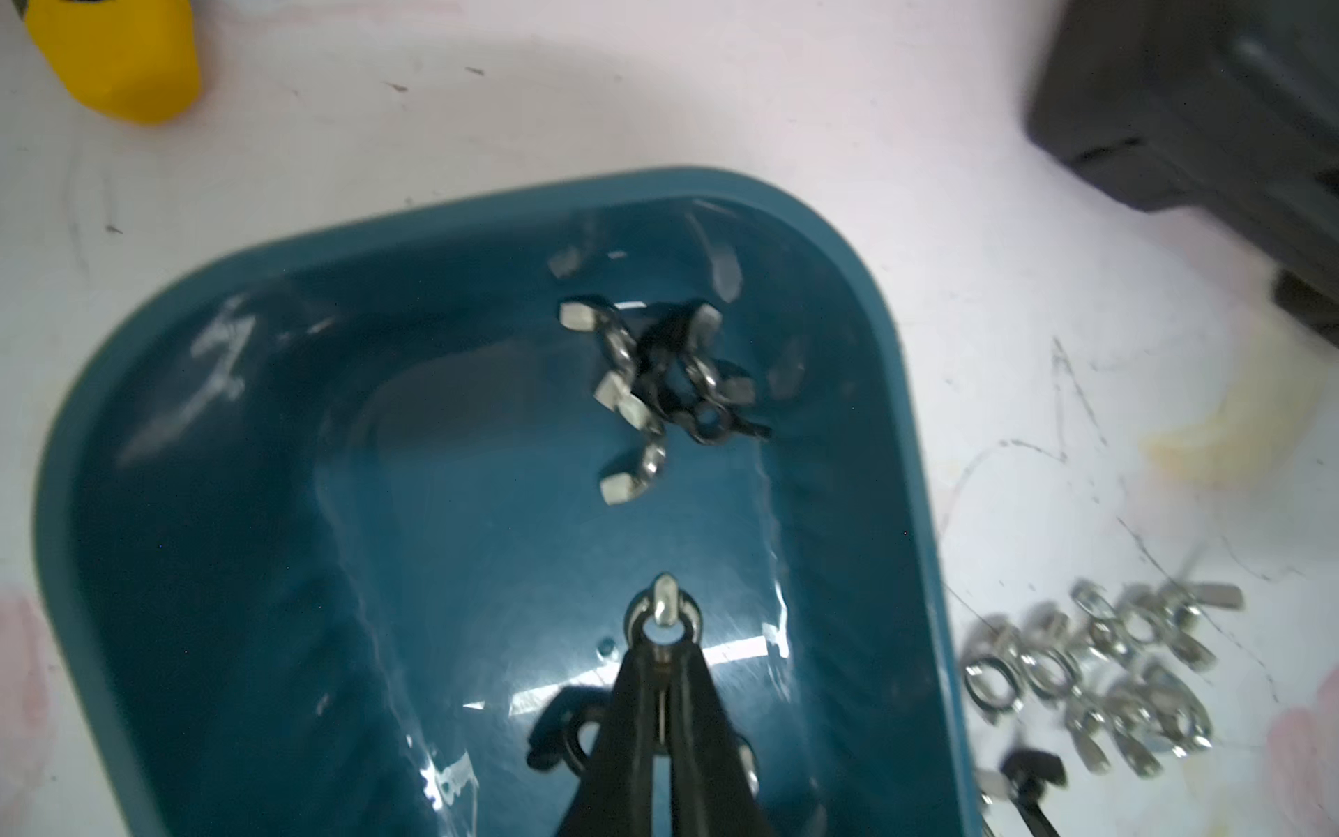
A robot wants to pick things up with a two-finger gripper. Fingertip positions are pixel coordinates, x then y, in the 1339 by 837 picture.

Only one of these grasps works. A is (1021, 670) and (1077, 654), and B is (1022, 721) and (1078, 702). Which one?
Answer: A

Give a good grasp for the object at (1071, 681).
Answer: [[1015, 673], [1082, 657]]

